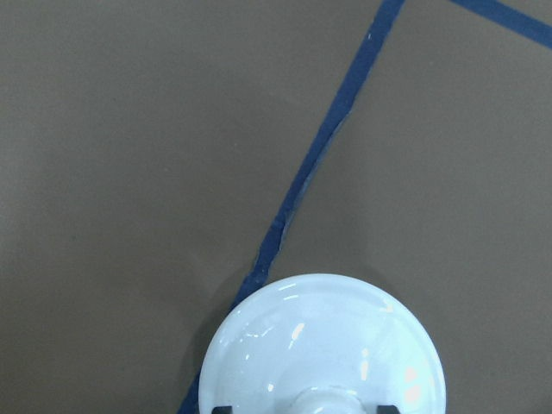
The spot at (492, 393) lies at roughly 191 millimetres from the camera.
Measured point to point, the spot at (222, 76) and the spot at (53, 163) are 95 millimetres apart.
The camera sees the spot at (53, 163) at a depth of 200 millimetres.
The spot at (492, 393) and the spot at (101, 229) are 206 millimetres apart.
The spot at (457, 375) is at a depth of 191 millimetres.
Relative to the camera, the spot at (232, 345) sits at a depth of 185 millimetres.
